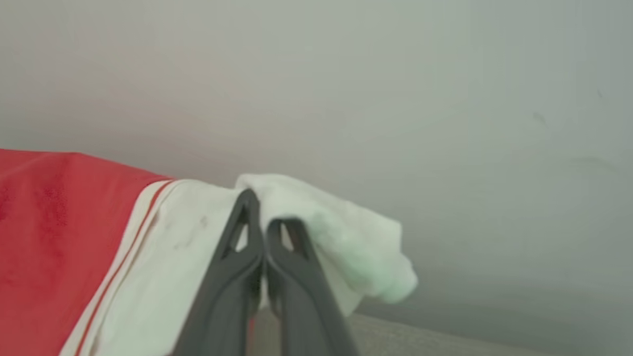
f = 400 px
Question: Would you say point (613, 279) sits under 0.3 metres away from the camera?
A) Yes
B) No
Answer: B

Question: Range to point (391, 116)?
A) 0.294 metres
B) 0.575 metres
Answer: A

Question: How far does the camera sit from point (186, 109)?
A) 1.962 metres
B) 1.046 metres
C) 0.298 metres
D) 0.558 metres
Answer: C

Question: Find the difference in distance from the camera, point (527, 261) versus point (35, 112).
A) 0.087 metres
B) 0.034 metres
C) 0.055 metres
Answer: A

